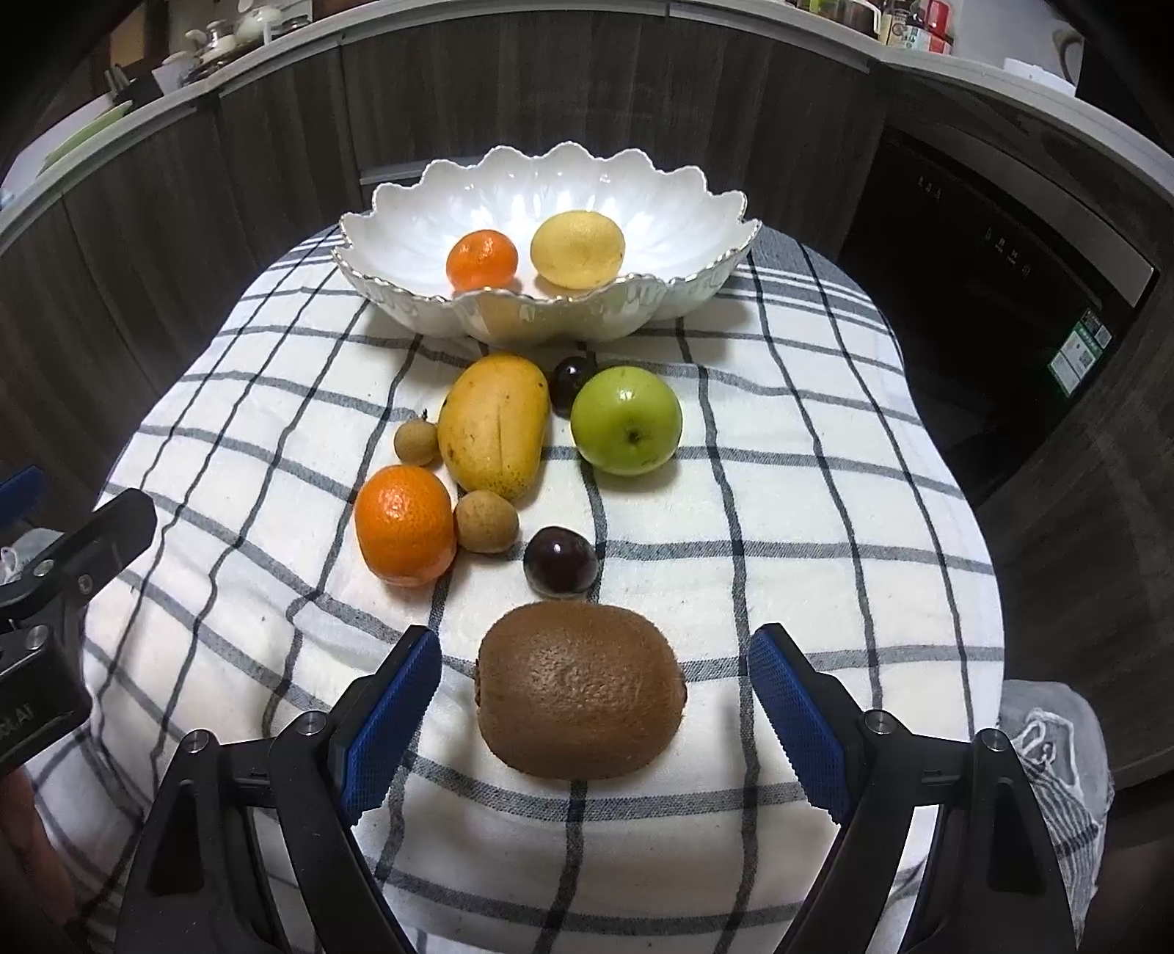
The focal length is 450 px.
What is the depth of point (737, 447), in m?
0.221
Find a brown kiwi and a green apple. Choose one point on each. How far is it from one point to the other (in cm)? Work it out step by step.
Brown kiwi: at (580, 698), depth ≈ 10.9 cm
Green apple: at (625, 419), depth ≈ 17.9 cm
Difference in the image plane ≈ 8.6 cm
Depth difference = 17.9 − 10.9 = 7.0 cm
Distance = √(difference in the image plane² + depth difference²) = √(8.6² + 7.0²) = 11.1 cm
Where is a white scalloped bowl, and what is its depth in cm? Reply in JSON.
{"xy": [411, 221], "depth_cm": 28.7}
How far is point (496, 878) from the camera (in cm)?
11.2
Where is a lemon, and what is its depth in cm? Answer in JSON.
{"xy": [577, 249], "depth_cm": 23.8}
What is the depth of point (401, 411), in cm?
22.0
